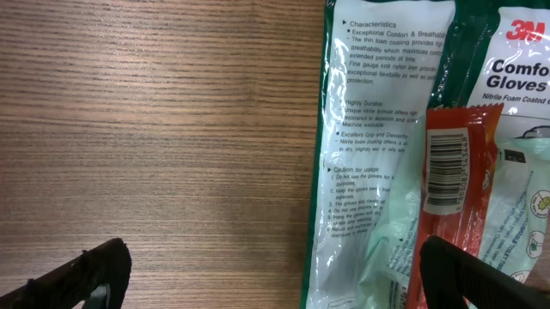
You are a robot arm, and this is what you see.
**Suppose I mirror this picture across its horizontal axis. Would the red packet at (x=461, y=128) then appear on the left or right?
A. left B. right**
B

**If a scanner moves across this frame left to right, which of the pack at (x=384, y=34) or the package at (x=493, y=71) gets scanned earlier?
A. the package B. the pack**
B

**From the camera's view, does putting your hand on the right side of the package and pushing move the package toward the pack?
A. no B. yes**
B

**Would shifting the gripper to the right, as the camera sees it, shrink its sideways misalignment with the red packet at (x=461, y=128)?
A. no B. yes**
B

